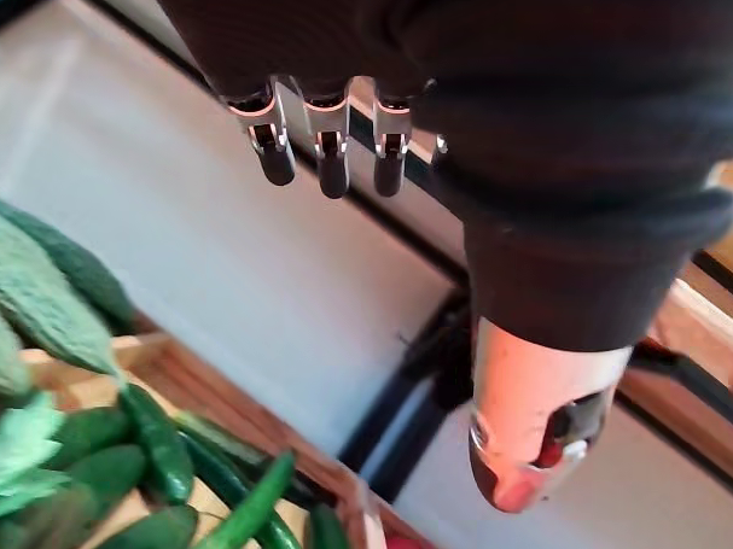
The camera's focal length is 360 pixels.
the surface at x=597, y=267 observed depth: 7 cm
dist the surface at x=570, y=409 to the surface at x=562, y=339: 4 cm
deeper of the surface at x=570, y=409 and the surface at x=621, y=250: the surface at x=570, y=409
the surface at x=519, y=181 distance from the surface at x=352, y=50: 4 cm
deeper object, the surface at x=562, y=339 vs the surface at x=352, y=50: the surface at x=562, y=339
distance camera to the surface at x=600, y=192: 6 cm
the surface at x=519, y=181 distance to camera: 7 cm
